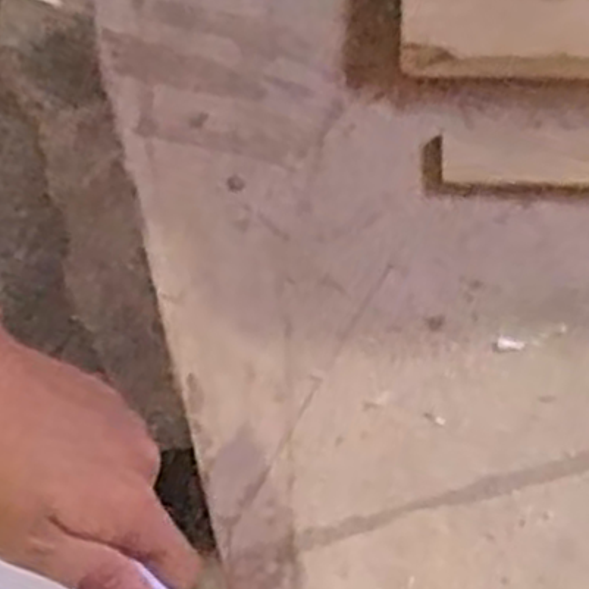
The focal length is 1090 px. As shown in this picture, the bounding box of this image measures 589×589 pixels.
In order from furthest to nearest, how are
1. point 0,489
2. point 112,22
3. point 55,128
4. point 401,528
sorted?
point 55,128
point 112,22
point 401,528
point 0,489

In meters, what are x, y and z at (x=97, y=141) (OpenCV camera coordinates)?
(-0.243, -0.188, 1.402)

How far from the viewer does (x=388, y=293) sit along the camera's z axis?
0.469 m

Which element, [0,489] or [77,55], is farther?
[77,55]

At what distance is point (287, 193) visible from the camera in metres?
0.492

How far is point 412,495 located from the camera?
434 millimetres

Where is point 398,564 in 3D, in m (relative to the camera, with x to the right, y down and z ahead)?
(0.041, 0.108, 0.425)

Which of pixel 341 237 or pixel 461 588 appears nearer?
pixel 461 588

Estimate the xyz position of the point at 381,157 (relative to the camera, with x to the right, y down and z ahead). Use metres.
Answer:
(0.040, -0.061, 0.495)

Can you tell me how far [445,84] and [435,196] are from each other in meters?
0.054

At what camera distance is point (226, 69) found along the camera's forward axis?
517mm

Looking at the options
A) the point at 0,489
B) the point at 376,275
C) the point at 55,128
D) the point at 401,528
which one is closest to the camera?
the point at 0,489

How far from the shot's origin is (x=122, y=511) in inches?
15.88

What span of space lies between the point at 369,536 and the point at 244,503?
52 mm

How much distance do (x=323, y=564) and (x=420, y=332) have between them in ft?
0.349

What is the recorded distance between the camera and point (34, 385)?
405 mm

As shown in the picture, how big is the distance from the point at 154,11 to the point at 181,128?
63mm

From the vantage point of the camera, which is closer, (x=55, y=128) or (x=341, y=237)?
(x=341, y=237)

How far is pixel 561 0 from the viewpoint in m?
0.500

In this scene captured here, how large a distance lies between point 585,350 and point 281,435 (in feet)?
0.439

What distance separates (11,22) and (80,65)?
115 millimetres

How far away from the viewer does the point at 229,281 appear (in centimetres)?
47.8

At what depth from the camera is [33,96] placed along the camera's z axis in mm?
1426
